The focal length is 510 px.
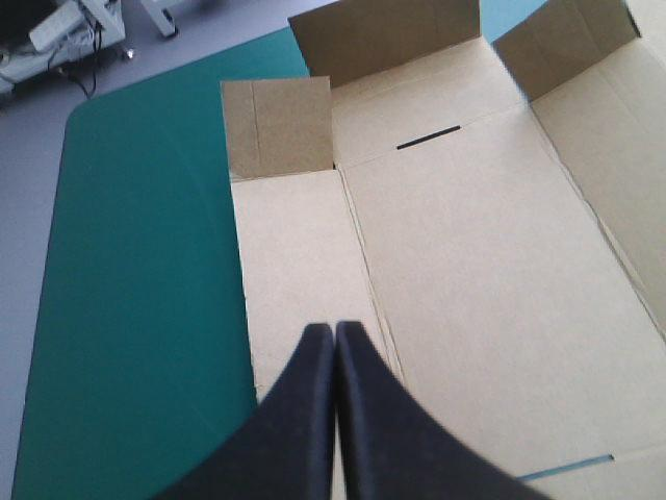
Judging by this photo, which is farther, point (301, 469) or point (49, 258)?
point (49, 258)

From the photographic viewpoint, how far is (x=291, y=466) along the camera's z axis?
65mm

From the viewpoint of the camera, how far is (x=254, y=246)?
0.43 meters

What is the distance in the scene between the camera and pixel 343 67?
0.50 meters

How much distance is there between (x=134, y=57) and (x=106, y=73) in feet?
0.38

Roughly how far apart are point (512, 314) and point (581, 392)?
6.5cm

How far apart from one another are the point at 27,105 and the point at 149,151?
170.2 centimetres

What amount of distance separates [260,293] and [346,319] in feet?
0.24

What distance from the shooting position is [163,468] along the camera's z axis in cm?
38.8

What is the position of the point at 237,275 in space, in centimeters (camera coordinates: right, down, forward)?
(-8.0, 4.5, 45.3)

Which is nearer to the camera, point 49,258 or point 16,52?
point 49,258

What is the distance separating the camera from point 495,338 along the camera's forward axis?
37.0 cm

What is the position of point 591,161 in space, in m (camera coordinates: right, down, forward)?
(0.209, -0.050, 0.414)

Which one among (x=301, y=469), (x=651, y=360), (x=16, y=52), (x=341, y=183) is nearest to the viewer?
(x=301, y=469)

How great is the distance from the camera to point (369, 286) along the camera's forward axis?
0.42m

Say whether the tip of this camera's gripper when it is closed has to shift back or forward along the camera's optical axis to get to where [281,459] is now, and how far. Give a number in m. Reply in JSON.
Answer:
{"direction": "back", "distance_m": 0.053}

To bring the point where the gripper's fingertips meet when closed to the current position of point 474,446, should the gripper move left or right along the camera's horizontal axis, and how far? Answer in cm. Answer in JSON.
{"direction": "right", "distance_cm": 9.4}

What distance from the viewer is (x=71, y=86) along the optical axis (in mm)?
1921

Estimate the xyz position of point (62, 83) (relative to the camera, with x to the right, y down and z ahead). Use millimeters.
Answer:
(-994, -527, 1946)

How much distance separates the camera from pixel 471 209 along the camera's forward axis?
1.391 ft

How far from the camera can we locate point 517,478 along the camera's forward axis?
0.33 meters

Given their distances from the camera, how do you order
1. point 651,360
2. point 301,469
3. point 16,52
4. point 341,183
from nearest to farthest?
1. point 301,469
2. point 651,360
3. point 341,183
4. point 16,52

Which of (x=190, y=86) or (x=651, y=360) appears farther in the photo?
(x=190, y=86)

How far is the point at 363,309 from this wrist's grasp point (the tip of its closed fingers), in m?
0.29

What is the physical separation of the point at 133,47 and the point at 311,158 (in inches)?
67.43

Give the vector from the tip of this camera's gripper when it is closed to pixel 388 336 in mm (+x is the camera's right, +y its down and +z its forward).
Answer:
(44, 54, 271)

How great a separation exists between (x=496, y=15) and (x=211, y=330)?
0.41 metres
